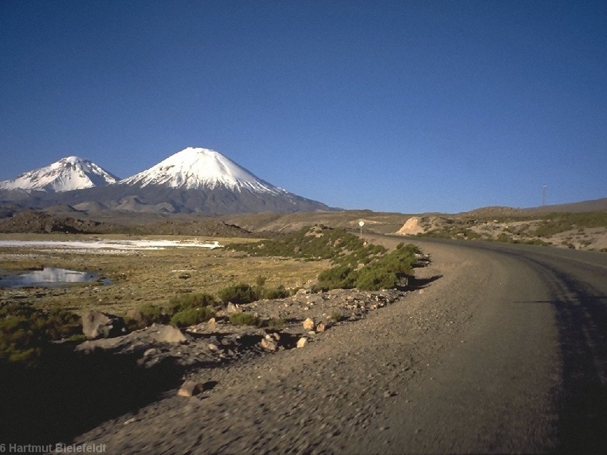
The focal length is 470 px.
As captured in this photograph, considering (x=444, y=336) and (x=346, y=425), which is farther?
(x=444, y=336)

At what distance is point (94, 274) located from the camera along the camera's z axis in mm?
34975

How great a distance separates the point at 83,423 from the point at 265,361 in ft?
10.0

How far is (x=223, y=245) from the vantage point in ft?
246

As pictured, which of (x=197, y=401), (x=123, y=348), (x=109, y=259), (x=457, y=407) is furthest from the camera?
(x=109, y=259)

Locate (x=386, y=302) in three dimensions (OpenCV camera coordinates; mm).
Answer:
(2547, 2294, 14146)

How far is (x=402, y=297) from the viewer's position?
15.1 metres

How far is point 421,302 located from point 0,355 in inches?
391

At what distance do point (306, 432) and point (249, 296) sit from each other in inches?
523

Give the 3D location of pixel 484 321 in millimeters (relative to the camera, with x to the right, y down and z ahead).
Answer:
(3781, 1976, 9629)

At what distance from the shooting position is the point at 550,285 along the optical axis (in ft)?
47.4

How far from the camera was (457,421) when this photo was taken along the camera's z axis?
470 centimetres

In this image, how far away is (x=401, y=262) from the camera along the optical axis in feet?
76.2

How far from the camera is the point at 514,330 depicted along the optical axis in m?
8.62

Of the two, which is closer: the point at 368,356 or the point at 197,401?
the point at 197,401

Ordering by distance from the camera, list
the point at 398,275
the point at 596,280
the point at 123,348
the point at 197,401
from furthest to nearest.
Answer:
the point at 398,275, the point at 596,280, the point at 123,348, the point at 197,401

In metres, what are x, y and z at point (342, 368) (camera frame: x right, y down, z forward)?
(0.58, 2.10, 6.90)

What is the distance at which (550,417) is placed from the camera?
15.4ft

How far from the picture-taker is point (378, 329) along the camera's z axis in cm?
984

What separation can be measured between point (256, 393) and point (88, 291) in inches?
844

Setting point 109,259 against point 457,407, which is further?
point 109,259

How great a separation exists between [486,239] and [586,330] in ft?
153

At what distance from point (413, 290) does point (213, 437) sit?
13.3 m
